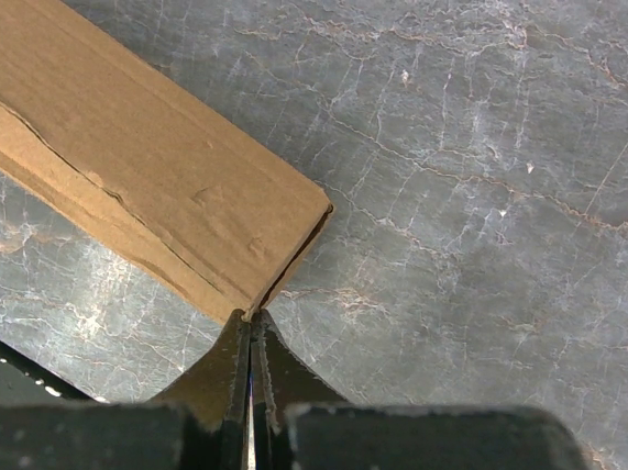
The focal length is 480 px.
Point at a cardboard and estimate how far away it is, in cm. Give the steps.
Position in the image: (3, 68)
Edge pixels: (22, 183), (118, 44)
Apparent span = √((118 − 22)² + (183 − 44)²) = 169 px
Physical span ≈ 5.7 cm
Depth = focal length × physical span / apparent span = 480 × 5.7 / 169 = 16.2 cm
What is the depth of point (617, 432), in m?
0.231
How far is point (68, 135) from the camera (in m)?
0.156
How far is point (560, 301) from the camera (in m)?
0.227
